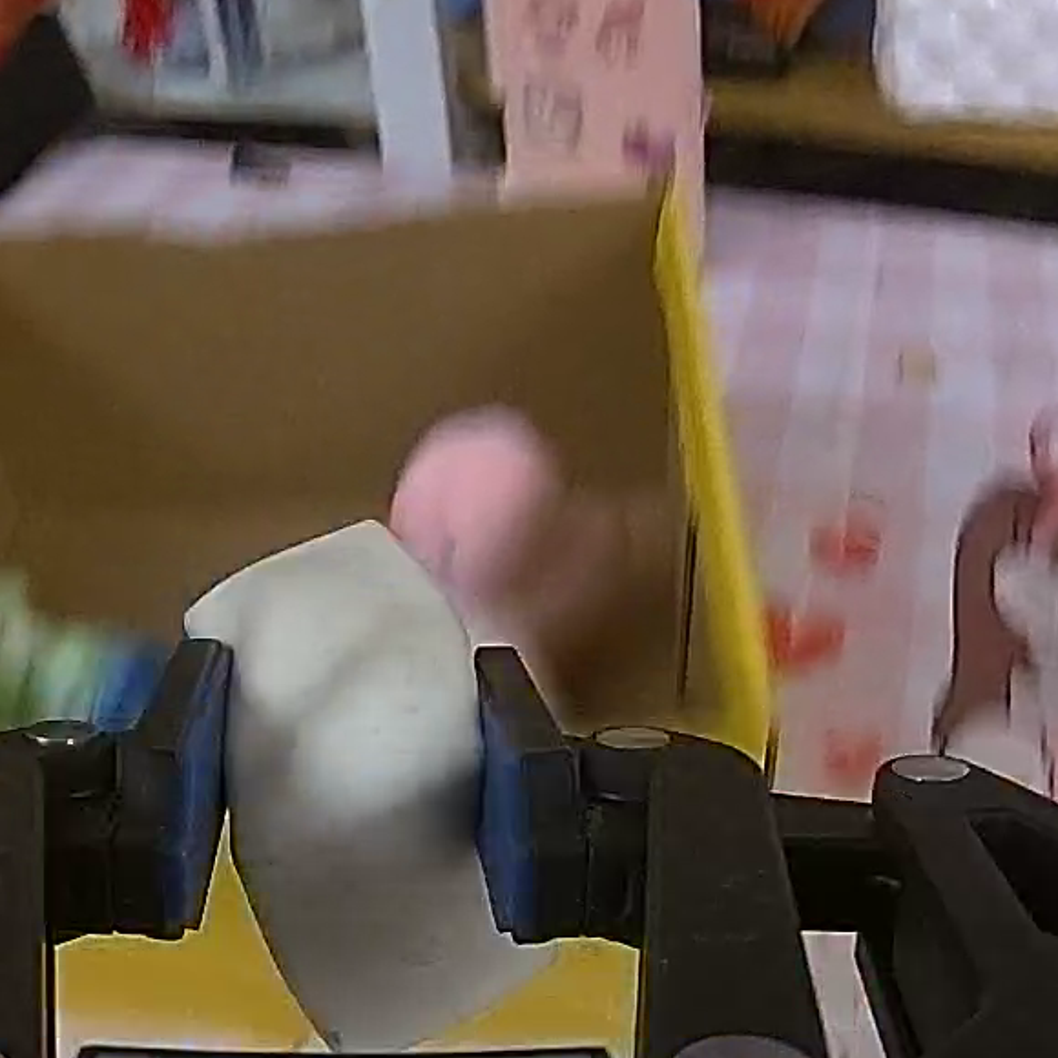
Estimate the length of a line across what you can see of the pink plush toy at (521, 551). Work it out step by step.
Physical size ≈ 7.4 cm
Edge pixels: (417, 443), (598, 631)
Size in the image = √((598 - 417)² + (631 - 443)²) = 261 px
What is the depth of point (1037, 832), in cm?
7.9
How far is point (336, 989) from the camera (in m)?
0.12
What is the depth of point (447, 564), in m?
0.35
